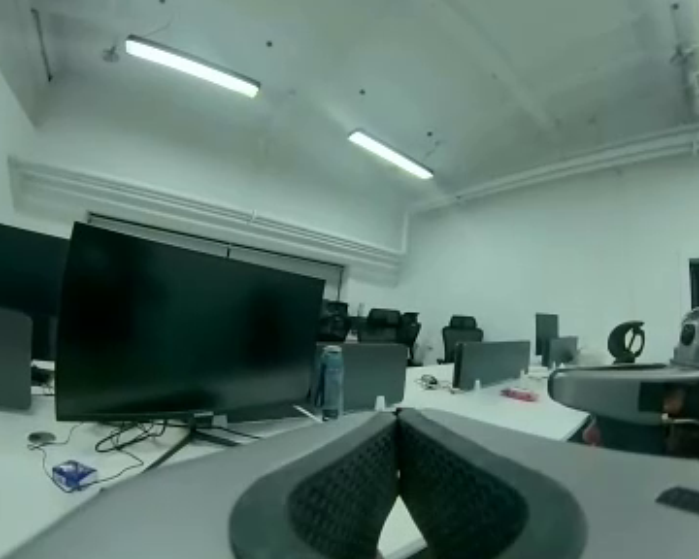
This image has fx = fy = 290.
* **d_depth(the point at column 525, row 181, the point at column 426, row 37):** 0.97 metres
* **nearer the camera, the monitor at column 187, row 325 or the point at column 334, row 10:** the monitor at column 187, row 325
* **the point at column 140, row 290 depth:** 0.53 metres
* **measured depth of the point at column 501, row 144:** 3.33 metres
